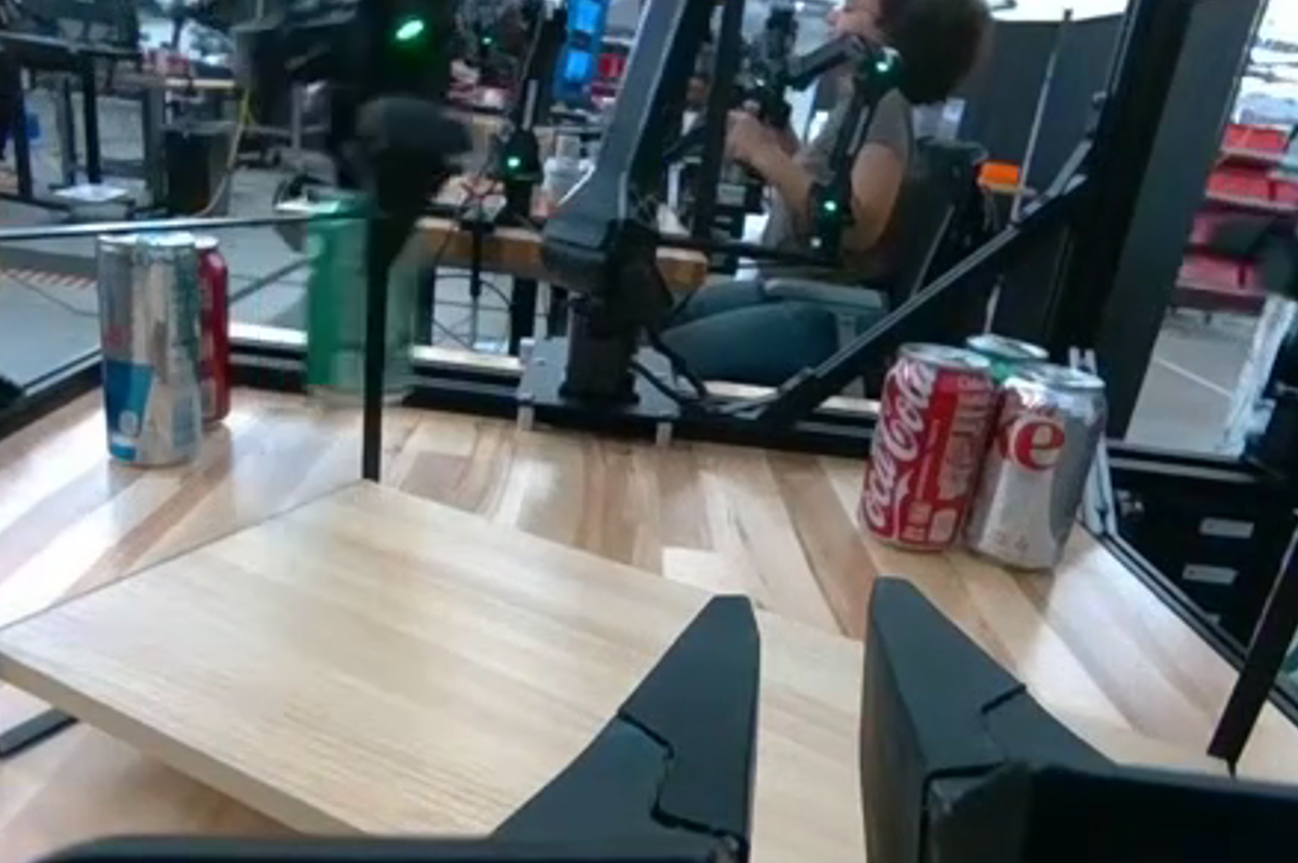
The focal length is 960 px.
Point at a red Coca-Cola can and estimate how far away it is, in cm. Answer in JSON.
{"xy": [941, 388], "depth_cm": 58.5}
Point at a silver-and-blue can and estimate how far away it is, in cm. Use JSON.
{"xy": [146, 276], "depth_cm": 54.5}
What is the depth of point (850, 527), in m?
0.643
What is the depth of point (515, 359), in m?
0.860
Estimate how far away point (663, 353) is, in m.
0.825
